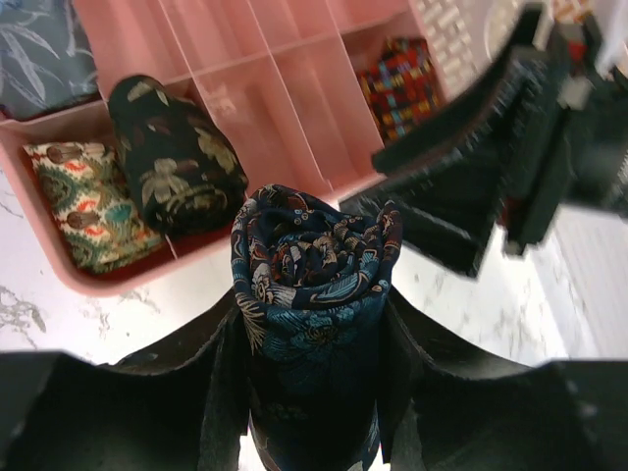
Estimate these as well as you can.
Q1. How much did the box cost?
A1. The photo can't show what the box cost.

Q2. Work out which of the red multicoloured coil at (402, 83) and the dark gold-flowered coil at (177, 162) is closer to the camera.
A2. The dark gold-flowered coil.

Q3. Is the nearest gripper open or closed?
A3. Closed around a fabric roll

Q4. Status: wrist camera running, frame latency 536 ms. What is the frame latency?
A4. 536 ms

Q5. How far back from the lens is pixel (483, 313)?
A5. ~42.1 cm.

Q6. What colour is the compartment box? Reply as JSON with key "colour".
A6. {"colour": "pink"}

